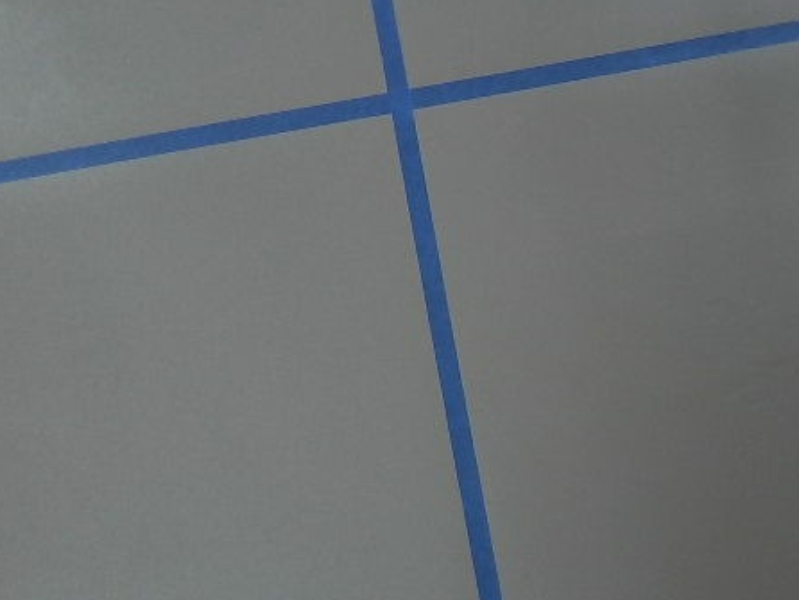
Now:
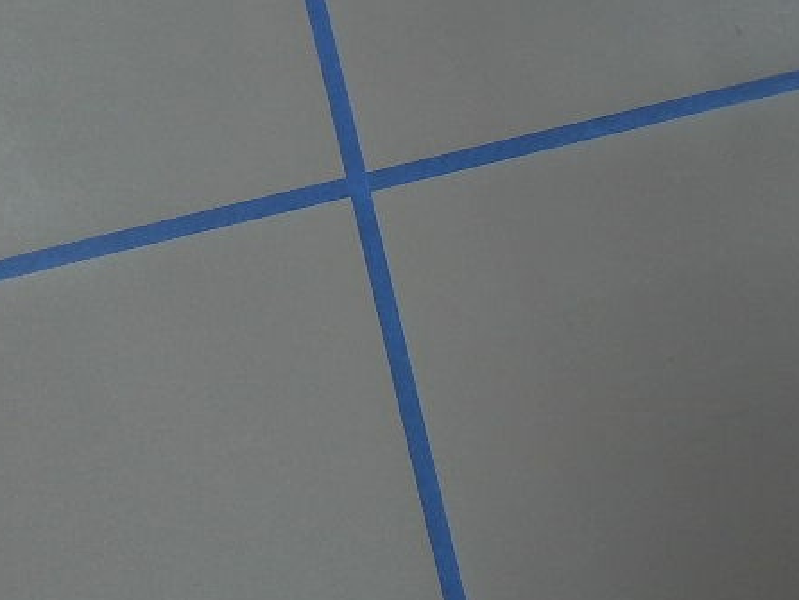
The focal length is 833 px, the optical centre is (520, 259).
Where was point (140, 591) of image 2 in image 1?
[157, 506]
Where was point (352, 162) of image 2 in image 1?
[395, 77]
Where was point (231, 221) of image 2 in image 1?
[266, 131]
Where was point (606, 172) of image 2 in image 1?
[660, 104]
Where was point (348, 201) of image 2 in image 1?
[389, 118]
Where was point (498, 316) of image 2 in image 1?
[539, 247]
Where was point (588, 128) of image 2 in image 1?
[644, 56]
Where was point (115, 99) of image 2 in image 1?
out of view
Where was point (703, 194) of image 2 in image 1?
[760, 132]
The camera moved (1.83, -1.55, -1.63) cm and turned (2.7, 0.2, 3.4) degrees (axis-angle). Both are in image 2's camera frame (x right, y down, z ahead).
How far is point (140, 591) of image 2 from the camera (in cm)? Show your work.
Match in image 1: (157, 506)
Lens distortion: small
Without the rotation = (157, 506) rotated by (-2.7, -0.2, -3.4) degrees = (164, 571)
Disparity in x = 164 - 140 = 24 px
Pixels from centre = 164 - 520 = -356 px
Depth = (focal length * move right - pixels from centre * move ahead) / disparity = (833 * 1.83 - (-356) * (-1.63)) / 24 = (1524.39 - 580.28) / 24 = 944.11 / 24 = 39.3 cm
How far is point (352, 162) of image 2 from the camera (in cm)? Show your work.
Match in image 1: (395, 77)
Lens distortion: small
Without the rotation = (395, 77) rotated by (-2.7, -0.2, -3.4) degrees = (384, 125)
Disparity in y = 125 - 162 = -37 px
Pixels from centre = 125 - 259 = -134 px
Depth = (focal length * move down - pixels from centre * move ahead) / disparity = (833 * (-1.55) - (-134) * (-1.63)) / (-37) = (-1291.15 - 218.42) / (-37) = -1509.57 / (-37) = 40.8 cm
